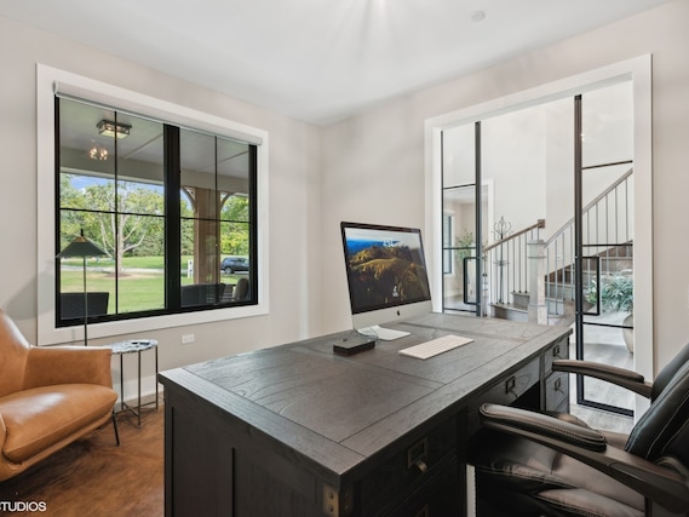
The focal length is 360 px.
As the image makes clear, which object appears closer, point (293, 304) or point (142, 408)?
point (142, 408)

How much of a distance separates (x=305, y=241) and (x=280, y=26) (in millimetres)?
2229

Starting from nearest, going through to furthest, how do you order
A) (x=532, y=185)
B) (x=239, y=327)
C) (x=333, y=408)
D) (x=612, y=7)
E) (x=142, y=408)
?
(x=333, y=408) < (x=612, y=7) < (x=142, y=408) < (x=239, y=327) < (x=532, y=185)

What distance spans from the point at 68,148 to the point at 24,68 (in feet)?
1.75

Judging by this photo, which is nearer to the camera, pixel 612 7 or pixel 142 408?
pixel 612 7

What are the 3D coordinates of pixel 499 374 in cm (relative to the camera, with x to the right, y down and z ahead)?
(52, 39, 122)

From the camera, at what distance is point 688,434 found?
33.7 inches

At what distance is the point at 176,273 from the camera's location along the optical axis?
3.14m

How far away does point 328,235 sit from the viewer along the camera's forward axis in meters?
4.24

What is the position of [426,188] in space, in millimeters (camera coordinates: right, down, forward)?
(754, -646, 3307)

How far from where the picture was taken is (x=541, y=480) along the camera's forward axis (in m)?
1.07

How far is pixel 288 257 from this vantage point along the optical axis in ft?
13.0

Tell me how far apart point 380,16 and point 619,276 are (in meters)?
2.93

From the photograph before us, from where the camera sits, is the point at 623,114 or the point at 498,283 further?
the point at 498,283

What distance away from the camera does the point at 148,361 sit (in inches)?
113

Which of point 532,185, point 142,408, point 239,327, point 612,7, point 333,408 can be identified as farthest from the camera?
point 532,185

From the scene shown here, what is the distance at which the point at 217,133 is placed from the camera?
331 cm

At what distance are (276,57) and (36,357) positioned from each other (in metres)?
2.61

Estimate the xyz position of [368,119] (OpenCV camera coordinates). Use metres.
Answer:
(0.25, -1.48, 3.79)

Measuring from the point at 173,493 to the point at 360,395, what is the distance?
722 millimetres

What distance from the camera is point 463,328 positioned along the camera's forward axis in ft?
6.41

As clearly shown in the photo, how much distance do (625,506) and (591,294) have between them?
2.50m

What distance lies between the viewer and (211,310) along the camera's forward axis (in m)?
3.32
